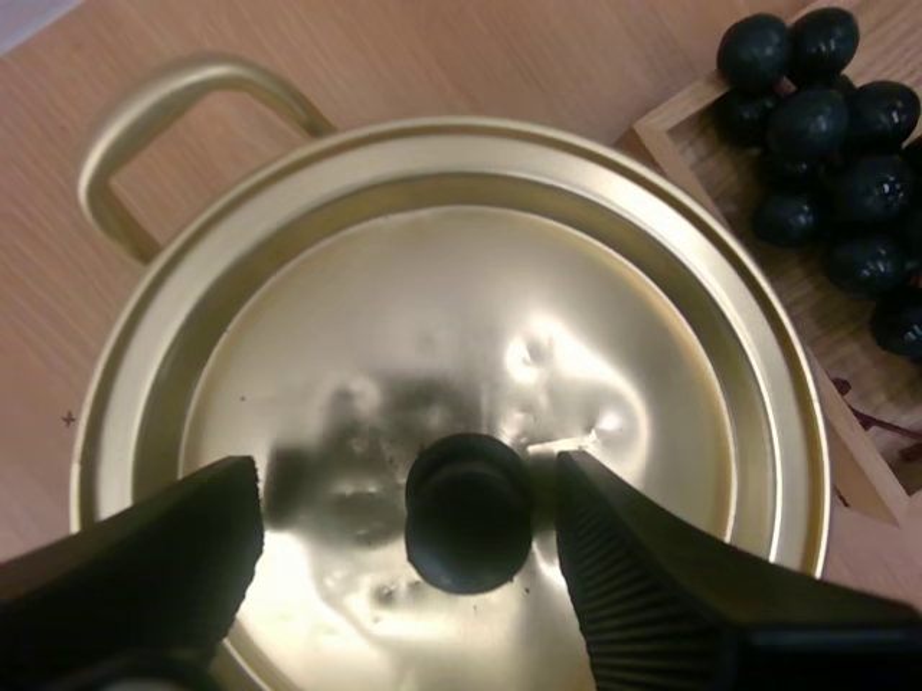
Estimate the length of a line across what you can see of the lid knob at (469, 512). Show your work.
Physical size ~ 3.2 cm
Endpoints: (469, 434), (469, 593)
Size in pixels = 593 - 434 = 159 px
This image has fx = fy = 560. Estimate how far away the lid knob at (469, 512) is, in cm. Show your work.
Depth = focal length * physical size / size in pixels = 560 * 3.2 / 159 = 11.3 cm
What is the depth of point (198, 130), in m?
0.196
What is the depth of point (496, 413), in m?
0.126
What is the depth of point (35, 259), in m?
0.194
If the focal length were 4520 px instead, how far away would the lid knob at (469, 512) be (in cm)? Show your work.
Depth = focal length * physical size / size in pixels = 4520 * 3.2 / 159 = 91.0 cm
